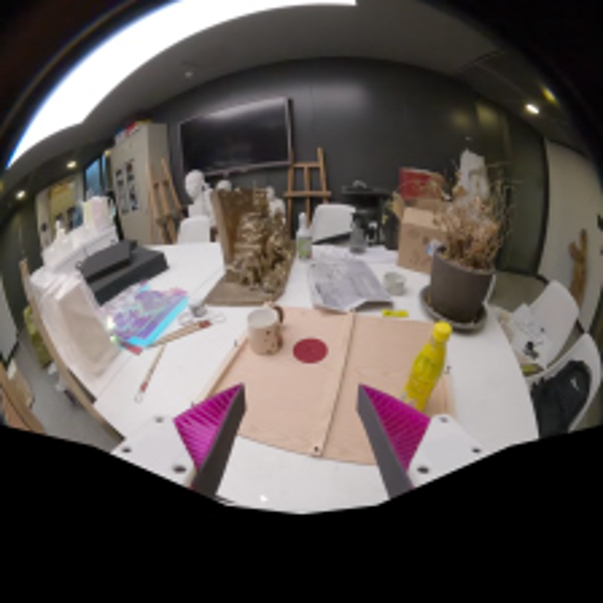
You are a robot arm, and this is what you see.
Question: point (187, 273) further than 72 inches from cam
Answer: No.

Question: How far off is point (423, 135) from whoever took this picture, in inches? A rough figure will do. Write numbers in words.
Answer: Seventy-two inches.

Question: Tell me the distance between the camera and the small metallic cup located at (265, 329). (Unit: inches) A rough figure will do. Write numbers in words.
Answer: Twenty-two inches.

